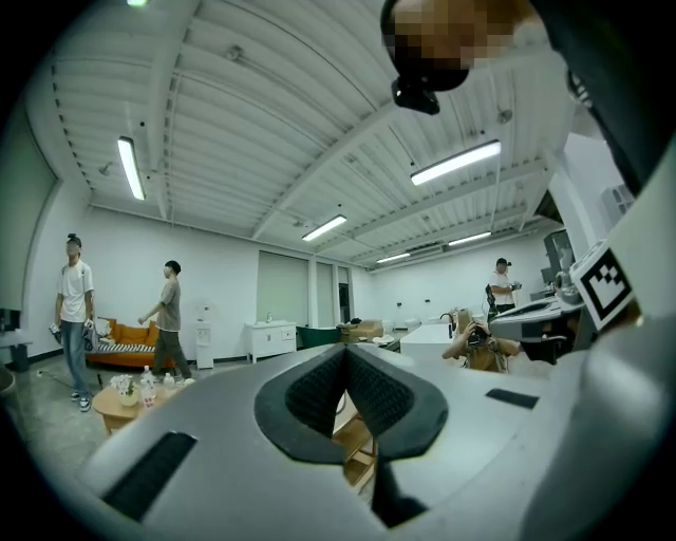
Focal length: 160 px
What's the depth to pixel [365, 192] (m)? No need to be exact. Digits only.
2.4
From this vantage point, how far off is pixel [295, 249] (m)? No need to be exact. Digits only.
4.1
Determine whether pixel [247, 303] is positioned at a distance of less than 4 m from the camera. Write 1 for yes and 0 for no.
1
